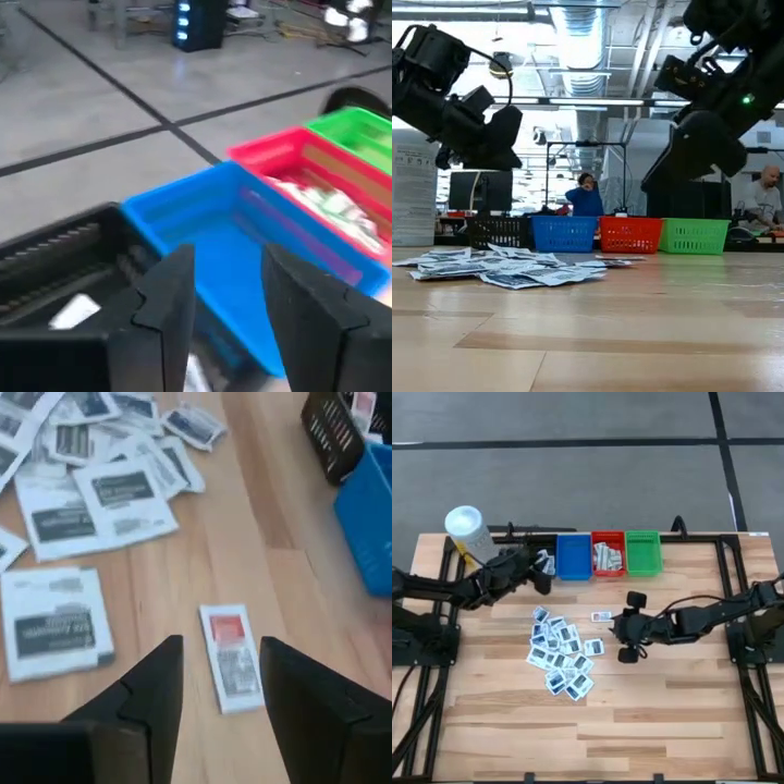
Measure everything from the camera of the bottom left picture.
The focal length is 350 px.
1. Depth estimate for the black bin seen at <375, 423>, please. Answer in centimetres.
38.6 cm
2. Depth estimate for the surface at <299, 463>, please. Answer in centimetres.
32.2 cm
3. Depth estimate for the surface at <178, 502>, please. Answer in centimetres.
24.6 cm
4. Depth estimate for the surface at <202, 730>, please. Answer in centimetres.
18.2 cm
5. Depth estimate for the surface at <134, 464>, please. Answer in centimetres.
23.7 cm
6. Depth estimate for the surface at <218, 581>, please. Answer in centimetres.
22.8 cm
